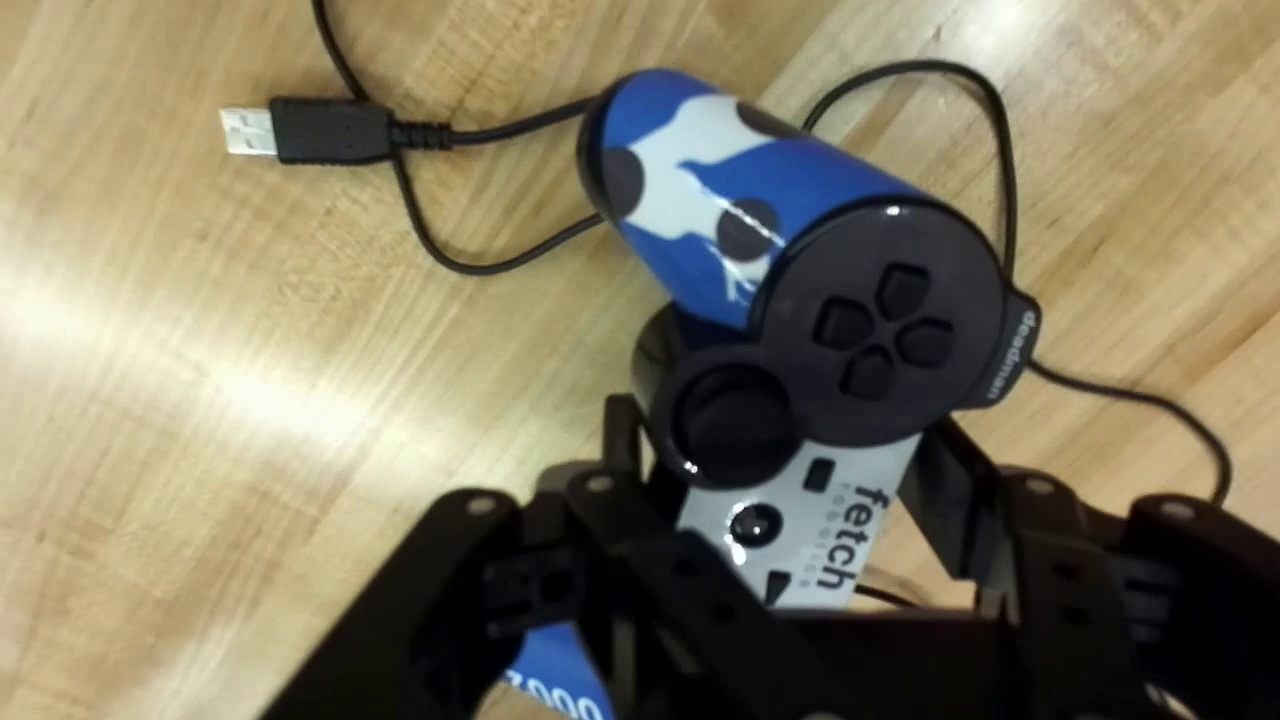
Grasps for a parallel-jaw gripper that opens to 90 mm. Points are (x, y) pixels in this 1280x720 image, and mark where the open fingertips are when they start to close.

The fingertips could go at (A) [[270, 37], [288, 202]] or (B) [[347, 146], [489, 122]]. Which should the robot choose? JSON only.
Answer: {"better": "A", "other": "too_narrow"}

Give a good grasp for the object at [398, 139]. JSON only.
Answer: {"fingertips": [[409, 56], [426, 206]]}

